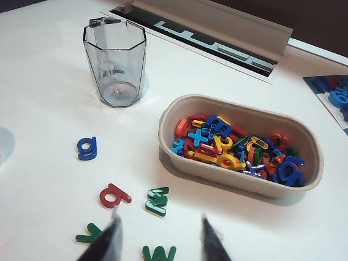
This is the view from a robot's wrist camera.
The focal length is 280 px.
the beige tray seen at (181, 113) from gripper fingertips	277 millimeters
